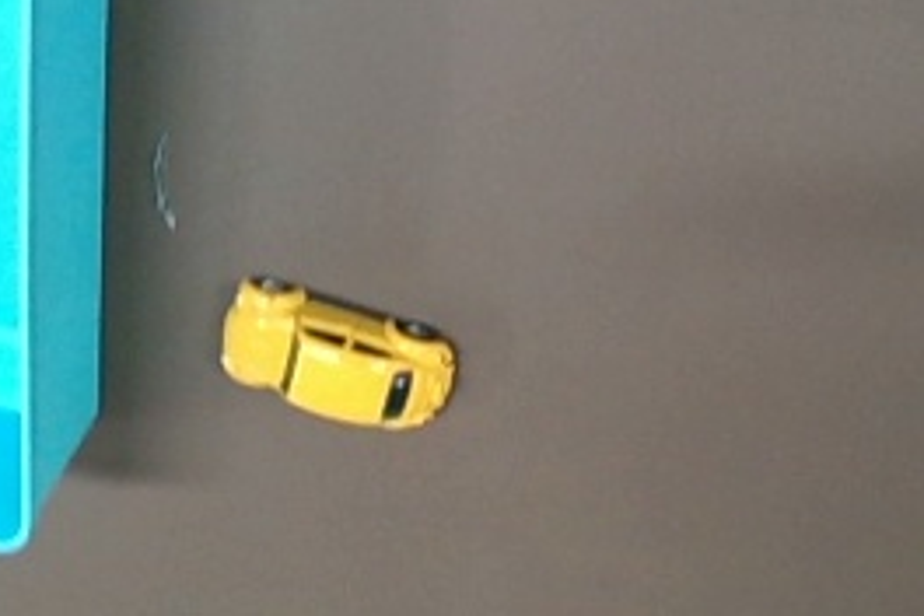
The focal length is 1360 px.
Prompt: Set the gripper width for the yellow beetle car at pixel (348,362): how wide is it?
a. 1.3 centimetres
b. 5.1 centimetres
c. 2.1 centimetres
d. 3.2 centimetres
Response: b

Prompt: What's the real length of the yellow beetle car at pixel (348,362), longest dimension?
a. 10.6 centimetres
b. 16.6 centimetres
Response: a

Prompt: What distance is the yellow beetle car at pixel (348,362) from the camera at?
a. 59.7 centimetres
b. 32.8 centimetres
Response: a

